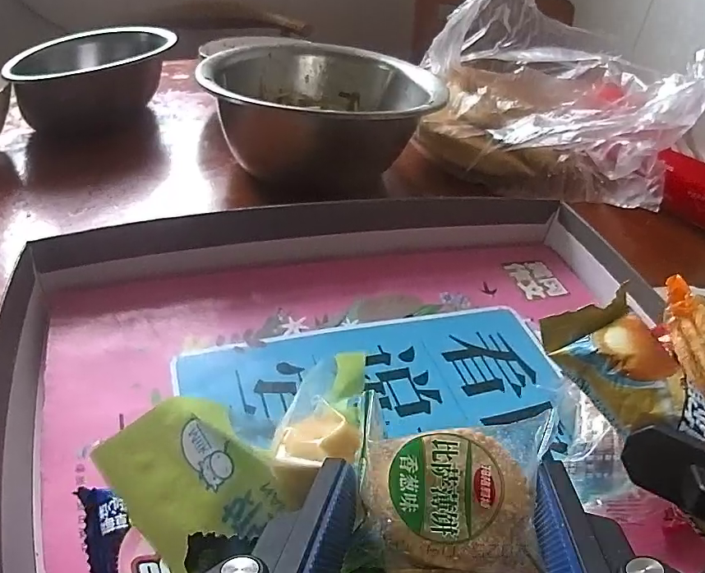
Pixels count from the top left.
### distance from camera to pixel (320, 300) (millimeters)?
About 236 millimeters.

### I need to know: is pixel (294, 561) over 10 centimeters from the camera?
No.

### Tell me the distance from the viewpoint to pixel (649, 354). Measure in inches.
About 4.6 inches.

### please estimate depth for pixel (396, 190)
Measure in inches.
About 14.0 inches.

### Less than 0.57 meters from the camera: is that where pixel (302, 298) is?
Yes.

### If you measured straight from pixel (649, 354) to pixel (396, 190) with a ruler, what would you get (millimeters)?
About 256 millimeters.

